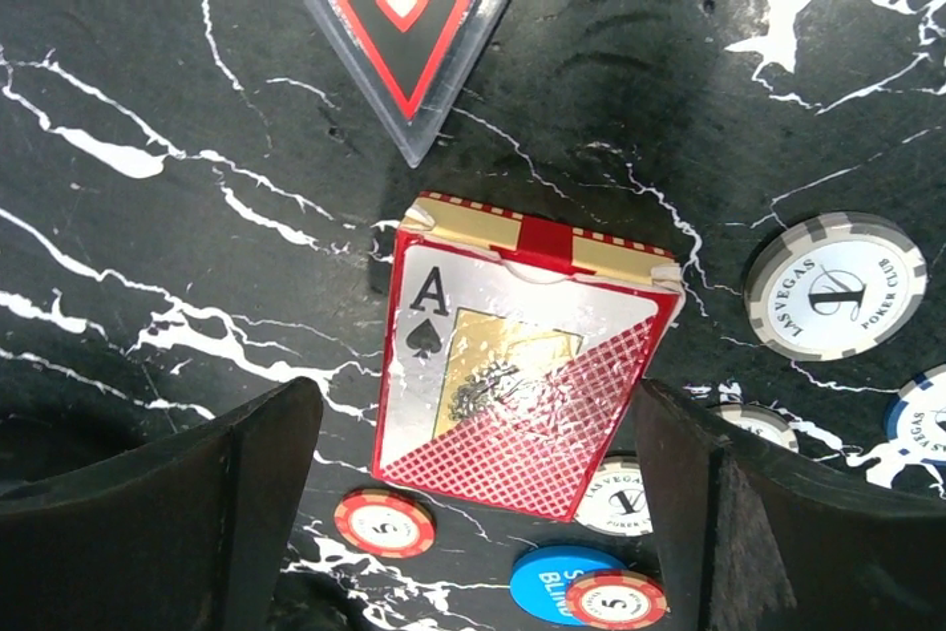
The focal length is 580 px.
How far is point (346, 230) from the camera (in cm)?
15.2
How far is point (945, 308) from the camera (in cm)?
14.5
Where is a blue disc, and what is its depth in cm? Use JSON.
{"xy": [542, 574], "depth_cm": 22.6}
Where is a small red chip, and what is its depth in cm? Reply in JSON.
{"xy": [387, 525], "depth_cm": 22.2}
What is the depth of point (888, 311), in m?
0.141
